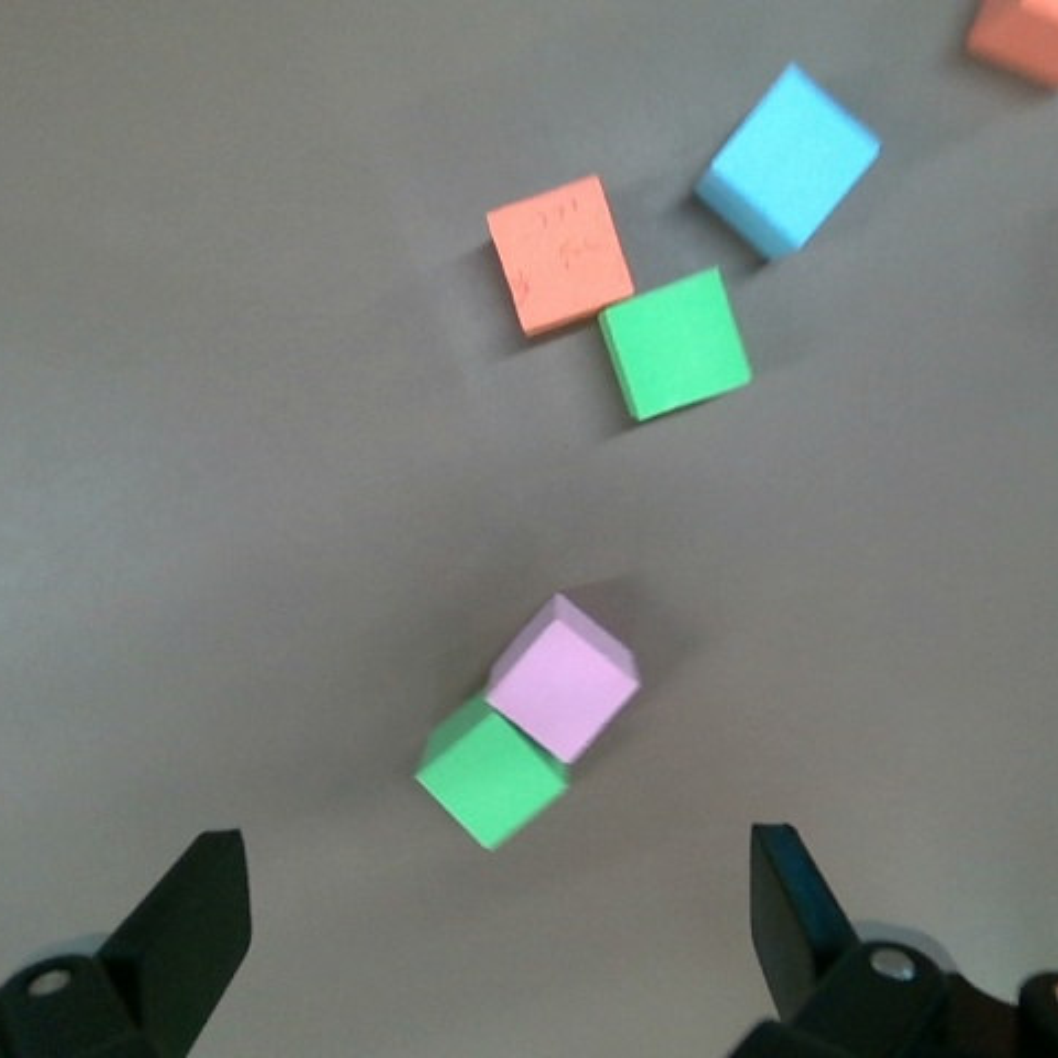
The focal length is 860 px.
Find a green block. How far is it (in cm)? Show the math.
Position in the image: (675, 342)
Opposite edges: (616, 365), (735, 325)
Span in pixels = sqrt((735 - 616)^2 + (365 - 325)^2) = 126 px
True span ≈ 6.3 cm
Depth = focal length * true span / span in pixels = 860 * 6.3 / 126 = 43.0 cm
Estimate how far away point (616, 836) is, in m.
0.546
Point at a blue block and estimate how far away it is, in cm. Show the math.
Position in the image: (799, 153)
Opposite edges: (741, 127), (835, 206)
Span in pixels = sqrt((835 - 741)^2 + (206 - 127)^2) = 123 px
True span ≈ 6.0 cm
Depth = focal length * true span / span in pixels = 860 * 6.0 / 123 = 42.0 cm
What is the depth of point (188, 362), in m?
0.489
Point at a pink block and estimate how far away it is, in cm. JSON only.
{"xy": [563, 677], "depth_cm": 46.4}
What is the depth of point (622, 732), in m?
0.533
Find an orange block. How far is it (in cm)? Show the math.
Position in the image: (558, 241)
Opposite edges: (541, 194), (582, 318)
Span in pixels = sqrt((582 - 541)^2 + (318 - 194)^2) = 131 px
True span ≈ 6.2 cm
Depth = focal length * true span / span in pixels = 860 * 6.2 / 131 = 40.7 cm
